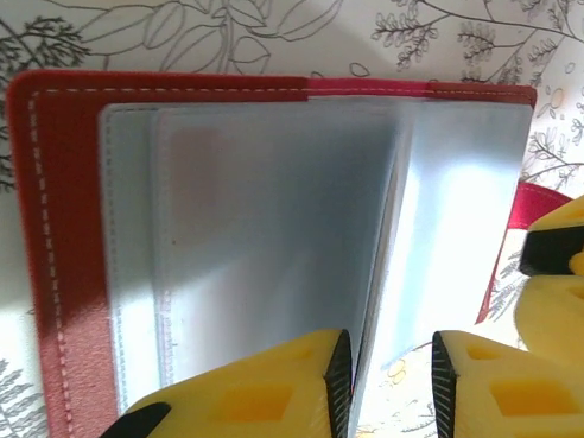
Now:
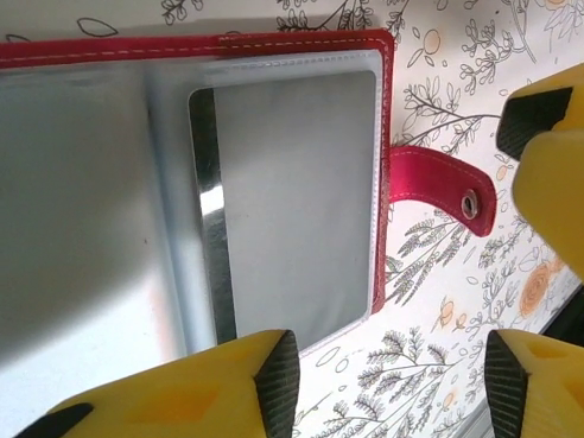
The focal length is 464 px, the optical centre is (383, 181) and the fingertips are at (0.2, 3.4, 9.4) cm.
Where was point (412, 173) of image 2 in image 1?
[524, 206]
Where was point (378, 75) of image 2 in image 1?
[523, 123]
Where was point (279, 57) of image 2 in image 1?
[464, 103]
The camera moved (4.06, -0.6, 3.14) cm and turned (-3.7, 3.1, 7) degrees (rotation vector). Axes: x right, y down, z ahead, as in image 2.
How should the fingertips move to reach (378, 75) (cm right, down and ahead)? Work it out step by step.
In image 1: (523, 123)
Lens distortion: small
Corrected for the turn = (523, 123) rotated by (3.7, -3.1, -7) degrees = (488, 78)
Parallax in x = 488 - 378 = 110 px
Pixels from centre = 488 - 383 = 105 px
Depth = (focal length * move right - pixels from centre * move ahead) / parallax = (464 * 4.06 - 105 * 3.14) / 110 = (1883.84 - 329.7) / 110 = 1554.14 / 110 = 14.1 cm
Right of the camera = (x - centre x) * depth / focal length = (378 - 383) * 14.1 / 464 = -0.2 cm
Down from the camera = (y - centre y) * depth / focal length = (75 - 181) * 14.1 / 464 = -3.2 cm
From the fingertips = (right, down, depth) - fingertips = (-0.2, -3.2, 14.1) - (0.2, 3.4, 9.4) = (-0.4, -6.6, 4.7) cm
Would the fingertips close on that exact spot? no
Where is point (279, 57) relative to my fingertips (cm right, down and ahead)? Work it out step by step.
In image 1: (464, 103)
Lens distortion: small
Corrected for the turn = (464, 103) rotated by (3.7, -3.1, -7) degrees = (427, 65)
Parallax in x = 427 - 279 = 148 px
Pixels from centre = 427 - 383 = 44 px
Depth = (focal length * move right - pixels from centre * move ahead) / parallax = (464 * 4.06 - 44 * 3.14) / 148 = (1883.84 - 138.16) / 148 = 1745.68 / 148 = 11.8 cm
Right of the camera = (x - centre x) * depth / focal length = (279 - 383) * 11.8 / 464 = -2.6 cm
Down from the camera = (y - centre y) * depth / focal length = (57 - 181) * 11.8 / 464 = -3.2 cm
From the fingertips = (right, down, depth) - fingertips = (-2.6, -3.2, 11.8) - (0.2, 3.4, 9.4) = (-2.8, -6.6, 2.4) cm
Would the fingertips close on that exact spot? no
